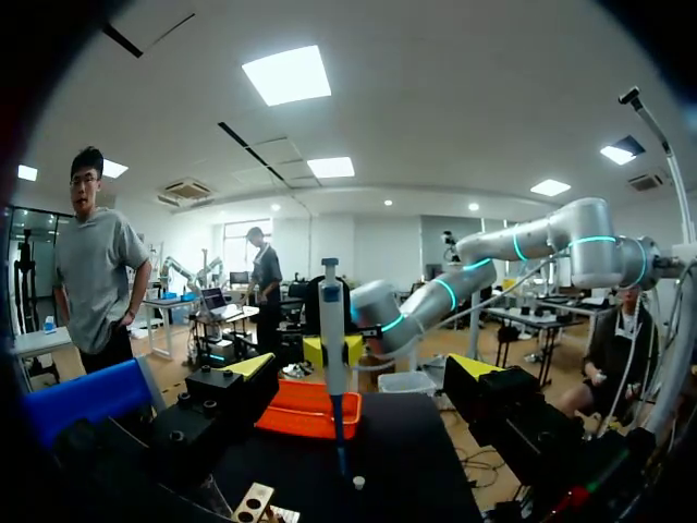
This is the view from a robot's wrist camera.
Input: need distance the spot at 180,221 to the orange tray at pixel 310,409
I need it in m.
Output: 5.64
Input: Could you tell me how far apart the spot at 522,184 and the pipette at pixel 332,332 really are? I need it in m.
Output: 4.33
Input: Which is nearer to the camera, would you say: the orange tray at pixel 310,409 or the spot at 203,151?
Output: orange tray at pixel 310,409
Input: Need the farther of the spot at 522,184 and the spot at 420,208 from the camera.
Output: spot at 420,208
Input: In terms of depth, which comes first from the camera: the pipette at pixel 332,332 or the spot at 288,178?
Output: pipette at pixel 332,332
